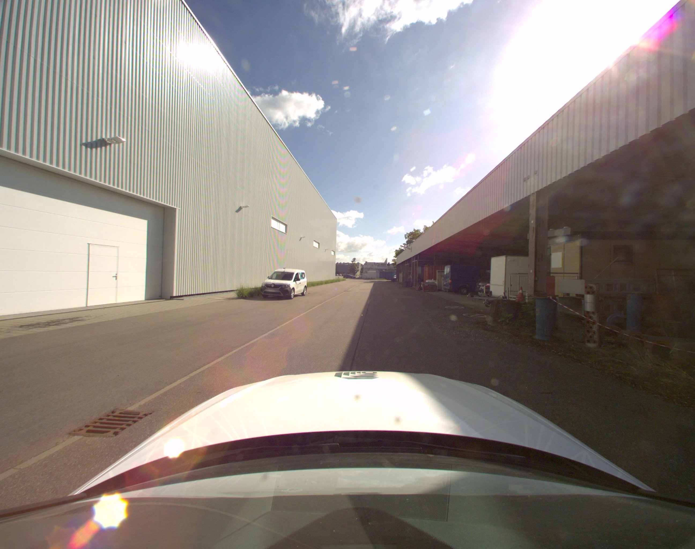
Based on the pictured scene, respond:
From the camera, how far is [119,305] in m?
10.2

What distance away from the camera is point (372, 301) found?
1512 centimetres

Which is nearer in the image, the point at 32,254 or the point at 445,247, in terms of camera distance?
the point at 32,254

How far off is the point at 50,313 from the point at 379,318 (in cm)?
1041

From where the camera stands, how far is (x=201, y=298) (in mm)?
13640

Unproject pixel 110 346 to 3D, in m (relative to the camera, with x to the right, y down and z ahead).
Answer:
(-4.93, 1.48, 5.30)

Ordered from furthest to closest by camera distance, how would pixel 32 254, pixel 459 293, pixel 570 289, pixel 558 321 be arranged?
pixel 459 293 → pixel 32 254 → pixel 558 321 → pixel 570 289

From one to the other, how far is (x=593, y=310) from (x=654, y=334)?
1.31 meters

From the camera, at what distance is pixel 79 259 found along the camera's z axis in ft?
30.0

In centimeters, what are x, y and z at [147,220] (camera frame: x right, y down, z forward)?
(-931, -235, 1181)

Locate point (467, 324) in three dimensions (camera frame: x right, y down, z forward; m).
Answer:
(3.47, 1.53, 7.82)

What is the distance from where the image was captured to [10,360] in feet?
14.3

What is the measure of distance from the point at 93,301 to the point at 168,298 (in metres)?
3.06

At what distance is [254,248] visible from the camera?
68.0 ft

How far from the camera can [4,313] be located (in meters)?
7.36

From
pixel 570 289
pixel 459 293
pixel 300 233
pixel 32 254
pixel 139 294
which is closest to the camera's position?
pixel 570 289

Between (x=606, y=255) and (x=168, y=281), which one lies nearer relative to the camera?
(x=606, y=255)

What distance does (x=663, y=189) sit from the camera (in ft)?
34.1

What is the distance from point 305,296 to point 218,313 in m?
7.95

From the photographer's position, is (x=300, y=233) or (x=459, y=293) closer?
(x=459, y=293)

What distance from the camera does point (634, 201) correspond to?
1184 cm

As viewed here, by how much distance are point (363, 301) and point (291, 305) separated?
4.08m

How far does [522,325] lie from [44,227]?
48.0 feet
